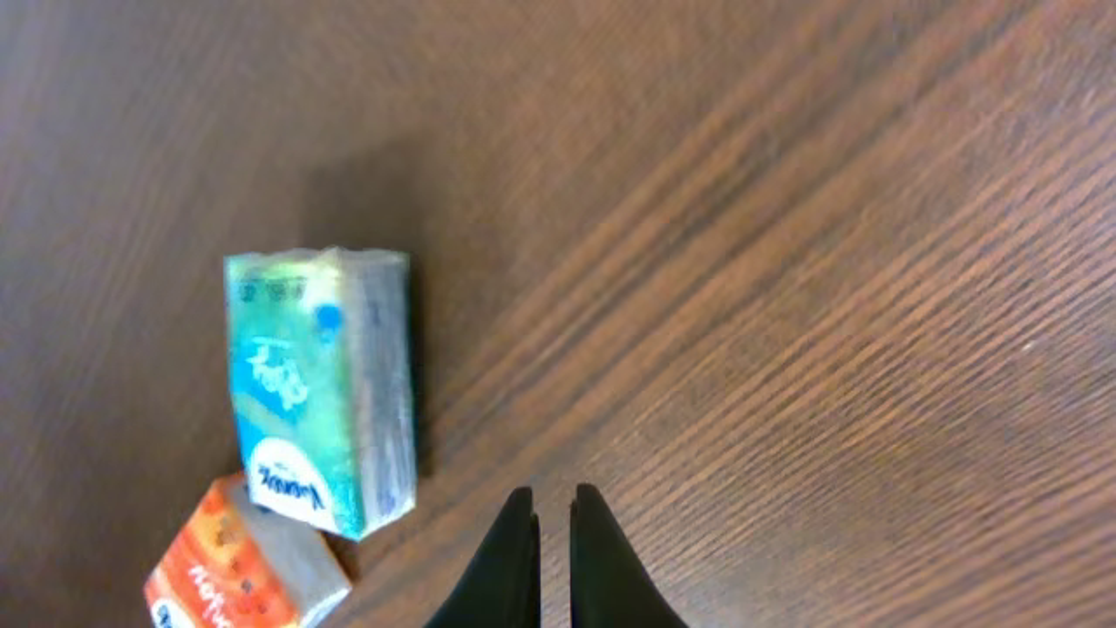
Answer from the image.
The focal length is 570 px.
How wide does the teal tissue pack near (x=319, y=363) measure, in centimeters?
5.2

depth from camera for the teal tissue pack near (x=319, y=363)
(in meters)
0.142

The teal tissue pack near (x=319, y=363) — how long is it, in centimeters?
7.4

